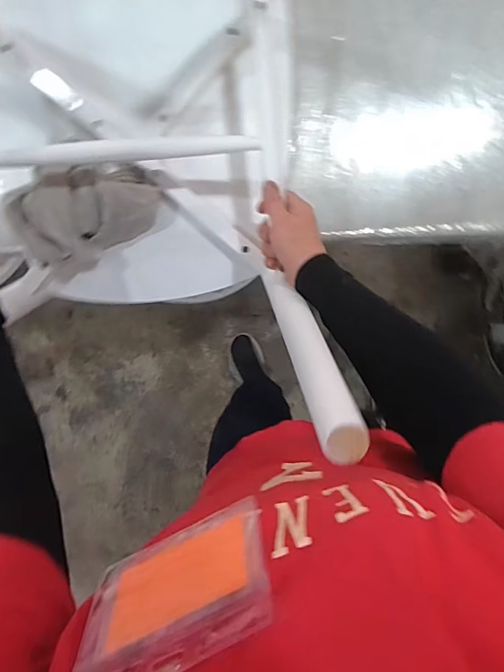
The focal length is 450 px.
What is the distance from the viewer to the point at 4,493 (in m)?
0.412

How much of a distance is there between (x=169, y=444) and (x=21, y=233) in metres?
0.982

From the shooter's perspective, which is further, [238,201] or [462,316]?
[462,316]

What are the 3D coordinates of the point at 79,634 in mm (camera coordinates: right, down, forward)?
(-90, 156, 253)

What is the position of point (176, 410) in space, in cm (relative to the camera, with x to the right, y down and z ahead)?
(-23.3, 23.1, 144.9)

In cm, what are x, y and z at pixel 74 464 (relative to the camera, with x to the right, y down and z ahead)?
(-56.7, 40.9, 151.8)

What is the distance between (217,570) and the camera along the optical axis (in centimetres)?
25.0

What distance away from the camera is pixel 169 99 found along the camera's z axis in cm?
60.0

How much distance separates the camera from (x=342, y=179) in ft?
2.220

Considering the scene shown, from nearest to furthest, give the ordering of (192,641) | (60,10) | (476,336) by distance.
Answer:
(192,641) < (60,10) < (476,336)

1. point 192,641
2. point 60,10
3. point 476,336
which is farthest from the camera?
point 476,336

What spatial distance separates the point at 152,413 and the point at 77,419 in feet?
0.785

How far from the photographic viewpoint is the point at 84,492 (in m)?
1.533

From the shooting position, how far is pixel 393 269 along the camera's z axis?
137.5cm

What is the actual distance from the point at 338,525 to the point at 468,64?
722 mm

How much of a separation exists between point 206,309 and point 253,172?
74.8 centimetres

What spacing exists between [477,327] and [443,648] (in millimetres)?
1326

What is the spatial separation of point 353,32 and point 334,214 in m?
0.277

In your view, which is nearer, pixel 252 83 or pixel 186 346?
pixel 252 83

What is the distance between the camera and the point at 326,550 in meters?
0.233

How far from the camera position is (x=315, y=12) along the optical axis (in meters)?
0.654

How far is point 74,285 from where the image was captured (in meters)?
0.687
